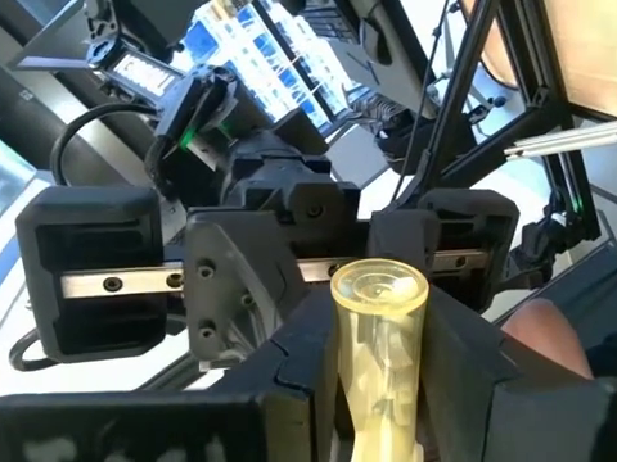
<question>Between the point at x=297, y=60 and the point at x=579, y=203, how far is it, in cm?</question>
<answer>324.8</answer>
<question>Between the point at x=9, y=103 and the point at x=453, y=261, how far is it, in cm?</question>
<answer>347.4</answer>
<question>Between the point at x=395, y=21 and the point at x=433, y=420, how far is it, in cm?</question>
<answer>85.3</answer>
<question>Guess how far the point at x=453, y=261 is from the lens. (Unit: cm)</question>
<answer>16.8</answer>
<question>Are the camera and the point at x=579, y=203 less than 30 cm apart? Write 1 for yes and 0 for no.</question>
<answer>0</answer>
